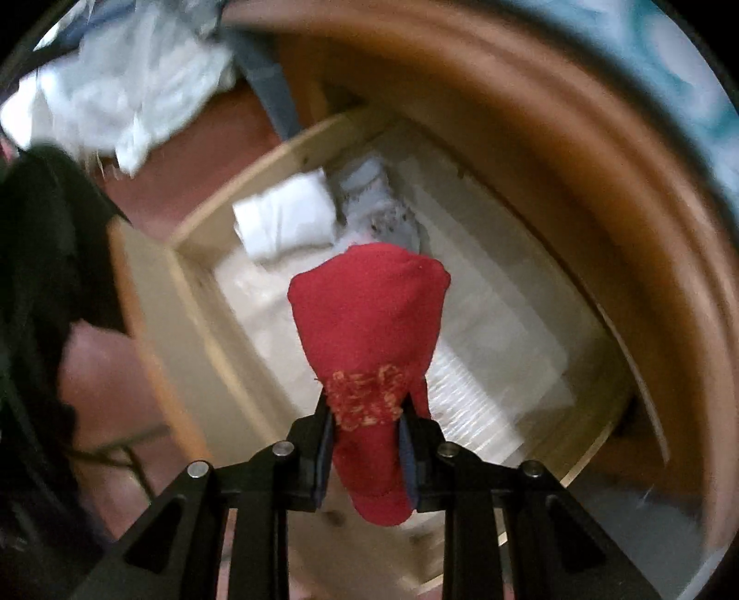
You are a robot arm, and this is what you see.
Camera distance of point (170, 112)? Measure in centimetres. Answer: 54.3 cm
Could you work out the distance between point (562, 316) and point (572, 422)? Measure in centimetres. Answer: 10.9 cm
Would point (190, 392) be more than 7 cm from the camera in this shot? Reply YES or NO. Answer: YES
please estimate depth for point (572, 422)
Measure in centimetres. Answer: 21.6 cm
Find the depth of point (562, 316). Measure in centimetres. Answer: 23.5 cm
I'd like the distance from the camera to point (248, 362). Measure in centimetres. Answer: 25.3 cm
